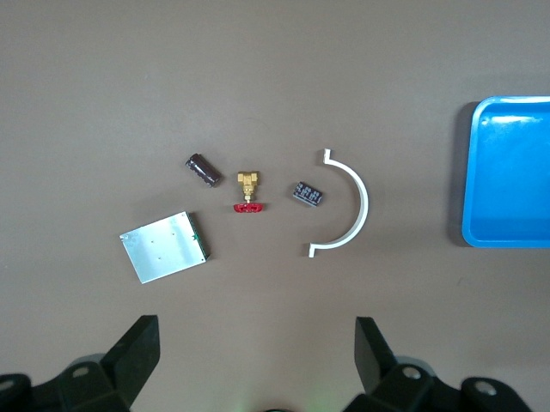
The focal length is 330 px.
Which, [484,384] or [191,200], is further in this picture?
[191,200]

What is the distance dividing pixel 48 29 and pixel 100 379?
688 mm

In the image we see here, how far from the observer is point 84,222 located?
63.0 cm

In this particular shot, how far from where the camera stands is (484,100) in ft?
1.820

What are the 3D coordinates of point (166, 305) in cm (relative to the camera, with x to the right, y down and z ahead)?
(-22.0, 19.1, 65.6)

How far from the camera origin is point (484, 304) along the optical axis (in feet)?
2.127

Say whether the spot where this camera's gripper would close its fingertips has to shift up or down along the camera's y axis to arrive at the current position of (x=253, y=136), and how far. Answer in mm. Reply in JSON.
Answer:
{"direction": "up", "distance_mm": 193}

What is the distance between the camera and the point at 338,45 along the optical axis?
1.879 feet

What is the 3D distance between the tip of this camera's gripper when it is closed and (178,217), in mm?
456

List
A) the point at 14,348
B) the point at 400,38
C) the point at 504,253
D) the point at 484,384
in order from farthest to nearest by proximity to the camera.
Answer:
the point at 14,348
the point at 504,253
the point at 400,38
the point at 484,384

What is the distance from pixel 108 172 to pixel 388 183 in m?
0.516

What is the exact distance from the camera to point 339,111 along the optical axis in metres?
0.591

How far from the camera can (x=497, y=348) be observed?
0.664 metres

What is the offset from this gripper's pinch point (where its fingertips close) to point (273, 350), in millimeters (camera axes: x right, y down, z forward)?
(2, 223, 506)

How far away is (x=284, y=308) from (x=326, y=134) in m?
0.343

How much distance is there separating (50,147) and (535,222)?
0.912 meters

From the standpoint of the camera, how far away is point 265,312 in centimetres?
65.7

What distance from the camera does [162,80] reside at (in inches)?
23.03

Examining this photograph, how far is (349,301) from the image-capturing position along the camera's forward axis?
25.61 inches

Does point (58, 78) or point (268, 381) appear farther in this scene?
point (268, 381)

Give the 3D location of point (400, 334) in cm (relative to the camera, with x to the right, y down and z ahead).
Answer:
(24.4, 24.9, 66.1)

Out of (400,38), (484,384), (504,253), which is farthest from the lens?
(504,253)

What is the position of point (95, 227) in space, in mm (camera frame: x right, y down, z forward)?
(-347, 35, 631)

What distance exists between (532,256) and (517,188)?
13.8 centimetres

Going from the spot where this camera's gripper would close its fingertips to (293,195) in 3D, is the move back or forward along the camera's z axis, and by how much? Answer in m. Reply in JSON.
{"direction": "forward", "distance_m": 0.436}

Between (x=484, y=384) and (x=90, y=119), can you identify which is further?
(x=90, y=119)

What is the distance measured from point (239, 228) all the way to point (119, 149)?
0.263 metres
